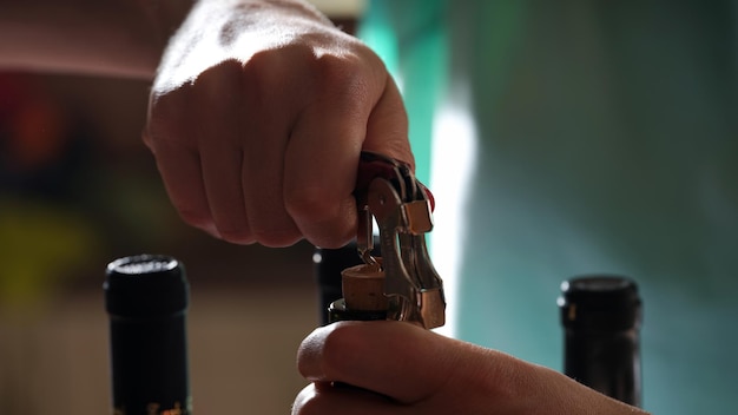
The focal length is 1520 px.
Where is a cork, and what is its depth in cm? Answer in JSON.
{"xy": [364, 288], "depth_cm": 55.0}
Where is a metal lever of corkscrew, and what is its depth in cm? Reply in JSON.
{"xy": [401, 239], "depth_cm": 54.6}
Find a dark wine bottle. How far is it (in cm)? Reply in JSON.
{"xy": [603, 335], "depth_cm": 70.4}
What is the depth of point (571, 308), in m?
0.710
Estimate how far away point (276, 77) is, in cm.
61.6
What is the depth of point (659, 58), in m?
0.927
